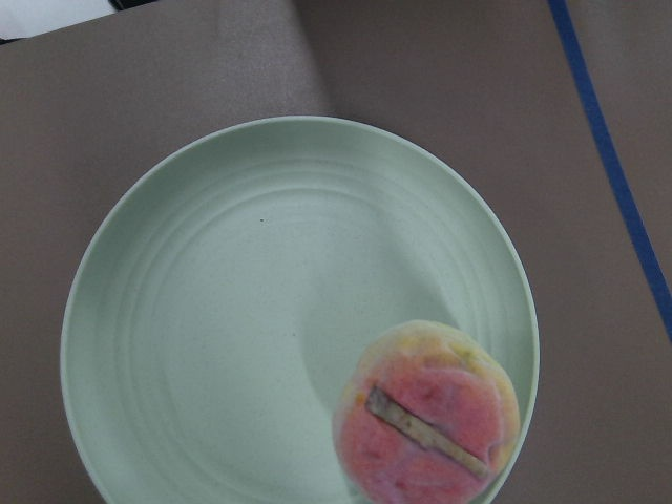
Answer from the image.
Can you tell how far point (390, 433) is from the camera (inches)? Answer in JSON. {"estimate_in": 7.5}
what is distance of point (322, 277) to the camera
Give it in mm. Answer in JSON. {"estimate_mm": 261}
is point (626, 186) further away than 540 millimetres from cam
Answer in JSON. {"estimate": false}
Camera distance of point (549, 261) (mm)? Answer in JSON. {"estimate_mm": 273}
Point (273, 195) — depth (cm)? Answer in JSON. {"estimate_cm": 26.2}
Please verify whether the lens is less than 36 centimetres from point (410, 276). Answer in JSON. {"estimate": true}
